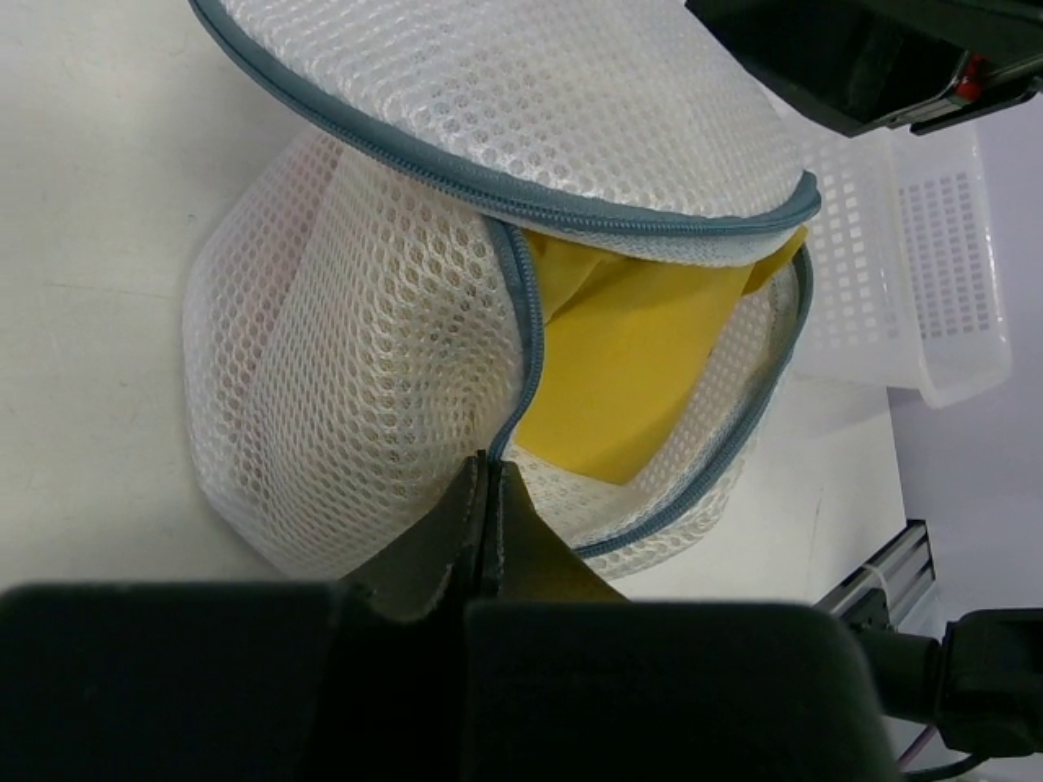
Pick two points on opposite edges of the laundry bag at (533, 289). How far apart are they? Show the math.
True size ≈ 17.4 cm
Edge pixels: (188, 289), (810, 289)
Size in the image = 810 - 188 = 622 px
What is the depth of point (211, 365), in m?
0.17
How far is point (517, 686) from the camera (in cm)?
3.1
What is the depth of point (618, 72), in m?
0.13
